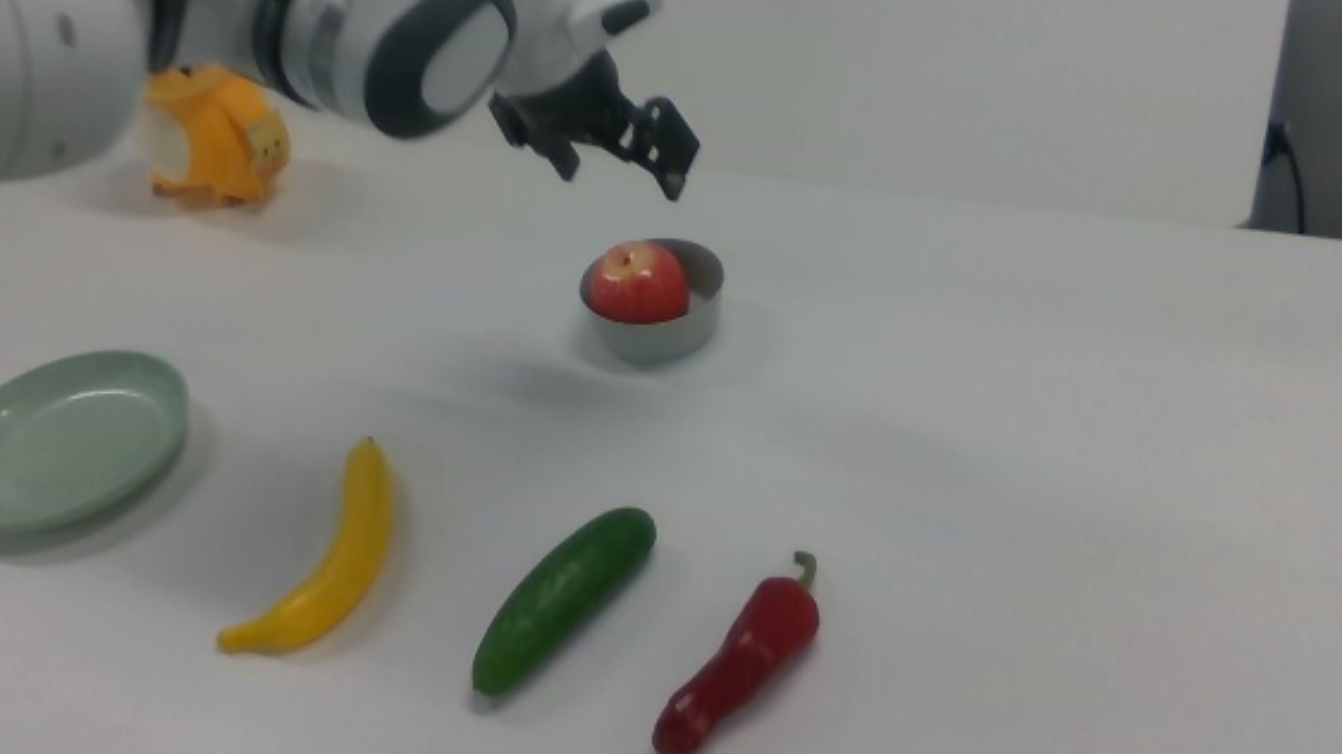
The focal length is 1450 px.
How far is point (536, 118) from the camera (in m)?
0.970
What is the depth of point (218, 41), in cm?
85.2
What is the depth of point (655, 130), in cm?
97.4
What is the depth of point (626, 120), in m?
0.993
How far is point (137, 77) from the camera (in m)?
0.672
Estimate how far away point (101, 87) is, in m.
0.651
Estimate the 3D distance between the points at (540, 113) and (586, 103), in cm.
3.1
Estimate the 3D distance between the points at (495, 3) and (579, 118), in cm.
15.4
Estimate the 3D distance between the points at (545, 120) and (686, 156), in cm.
10.8
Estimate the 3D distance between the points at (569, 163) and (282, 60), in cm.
30.7
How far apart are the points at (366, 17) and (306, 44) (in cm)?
4.6
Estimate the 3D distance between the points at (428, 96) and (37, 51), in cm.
24.6
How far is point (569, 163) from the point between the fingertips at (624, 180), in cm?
4.5
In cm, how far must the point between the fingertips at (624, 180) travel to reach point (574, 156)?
4.5
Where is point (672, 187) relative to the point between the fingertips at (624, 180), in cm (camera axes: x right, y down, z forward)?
3.3, 0.6, -3.9
